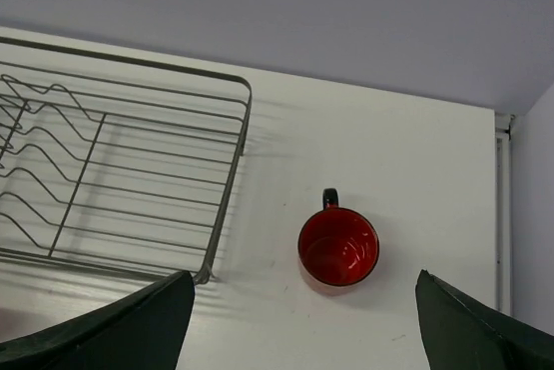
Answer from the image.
Should the TCP slide left or right to align with the red mug at (x=337, y=247)?
right

would 30 cm of forward travel leave the gripper short of the red mug at (x=337, y=247)
(Y/N)
N

